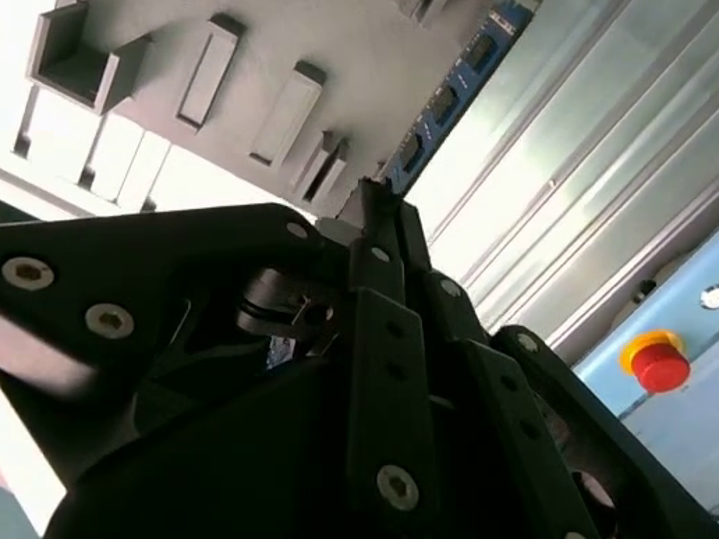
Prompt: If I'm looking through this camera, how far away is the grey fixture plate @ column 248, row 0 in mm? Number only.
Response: 265

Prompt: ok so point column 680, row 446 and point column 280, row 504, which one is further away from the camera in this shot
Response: point column 680, row 446

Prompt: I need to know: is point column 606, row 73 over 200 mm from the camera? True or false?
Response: True

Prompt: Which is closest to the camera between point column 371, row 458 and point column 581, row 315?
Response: point column 371, row 458

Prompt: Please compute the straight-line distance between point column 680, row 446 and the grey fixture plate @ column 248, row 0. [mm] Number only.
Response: 402

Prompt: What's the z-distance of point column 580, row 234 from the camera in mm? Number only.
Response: 340

